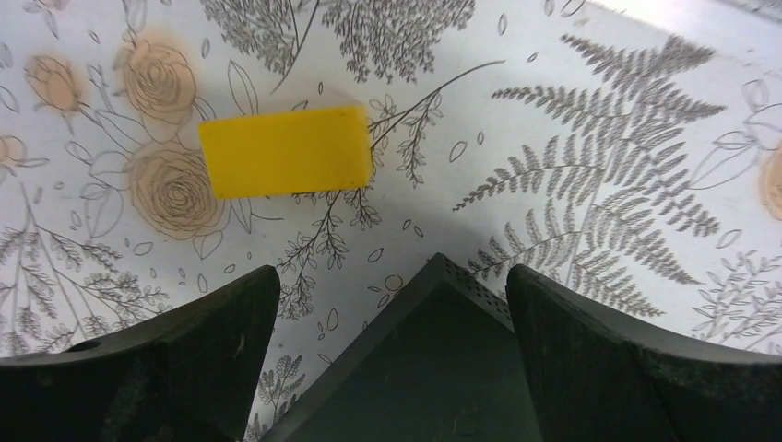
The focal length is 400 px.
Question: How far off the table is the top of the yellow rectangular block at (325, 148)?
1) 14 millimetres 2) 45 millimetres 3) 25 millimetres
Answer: 3

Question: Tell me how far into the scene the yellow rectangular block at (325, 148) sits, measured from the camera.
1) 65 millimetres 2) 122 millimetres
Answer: 2

